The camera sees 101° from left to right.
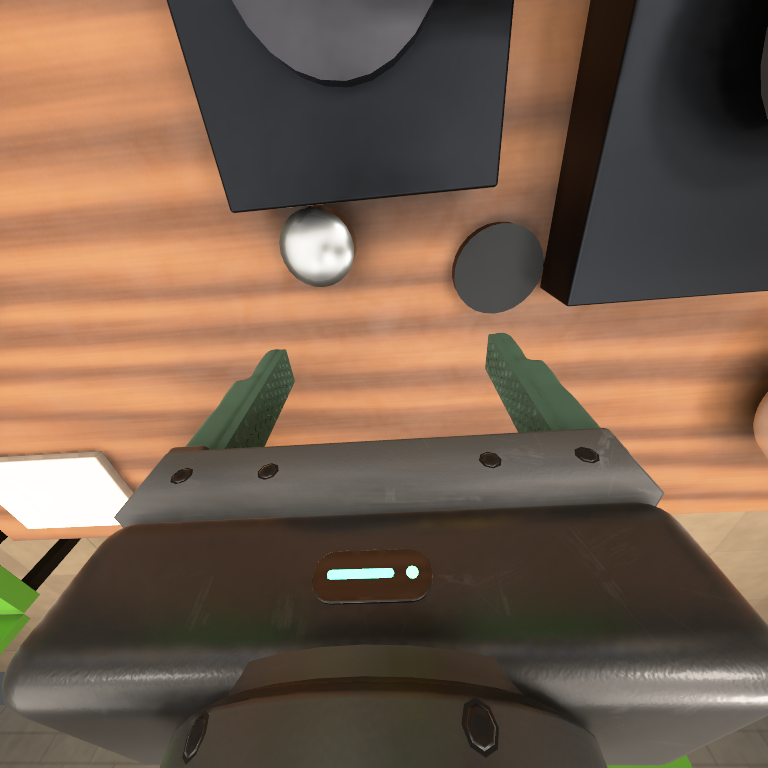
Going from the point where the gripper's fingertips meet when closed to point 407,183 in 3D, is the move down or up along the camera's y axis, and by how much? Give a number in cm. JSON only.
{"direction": "up", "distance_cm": 10.2}

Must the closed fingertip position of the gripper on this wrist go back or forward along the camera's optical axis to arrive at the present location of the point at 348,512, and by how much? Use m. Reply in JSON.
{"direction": "back", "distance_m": 0.100}

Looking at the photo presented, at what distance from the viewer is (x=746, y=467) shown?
1.259 feet

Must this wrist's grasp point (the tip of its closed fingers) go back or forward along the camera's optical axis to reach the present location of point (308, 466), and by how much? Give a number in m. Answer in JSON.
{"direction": "back", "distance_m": 0.090}

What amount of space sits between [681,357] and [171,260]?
1.555 ft

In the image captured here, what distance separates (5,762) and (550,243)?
6.47 m

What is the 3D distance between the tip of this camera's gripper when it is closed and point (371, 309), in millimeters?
133

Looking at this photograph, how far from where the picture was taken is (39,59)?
0.656 feet

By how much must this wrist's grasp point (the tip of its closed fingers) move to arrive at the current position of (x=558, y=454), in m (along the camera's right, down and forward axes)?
(0.037, 0.029, -0.094)

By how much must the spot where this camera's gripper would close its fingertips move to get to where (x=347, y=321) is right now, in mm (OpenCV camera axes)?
(-35, -44, 127)

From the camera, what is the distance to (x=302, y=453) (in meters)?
0.08

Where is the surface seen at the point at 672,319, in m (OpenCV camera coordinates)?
(0.261, -0.058, 0.285)

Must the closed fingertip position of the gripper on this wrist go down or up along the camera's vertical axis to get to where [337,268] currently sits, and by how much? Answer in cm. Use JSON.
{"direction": "up", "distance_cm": 7.5}

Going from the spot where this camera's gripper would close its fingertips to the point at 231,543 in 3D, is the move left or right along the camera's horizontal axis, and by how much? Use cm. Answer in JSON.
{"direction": "left", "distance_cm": 2.9}

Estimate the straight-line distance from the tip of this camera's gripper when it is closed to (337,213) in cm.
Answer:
14.0

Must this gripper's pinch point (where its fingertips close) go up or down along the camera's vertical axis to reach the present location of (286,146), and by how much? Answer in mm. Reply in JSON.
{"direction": "up", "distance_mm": 117}

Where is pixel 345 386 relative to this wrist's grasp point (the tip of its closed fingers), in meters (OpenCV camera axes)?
(-0.042, 0.016, 0.165)

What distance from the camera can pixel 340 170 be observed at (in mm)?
179

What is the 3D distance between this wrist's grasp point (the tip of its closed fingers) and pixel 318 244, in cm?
12.3

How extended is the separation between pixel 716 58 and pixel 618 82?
46 millimetres
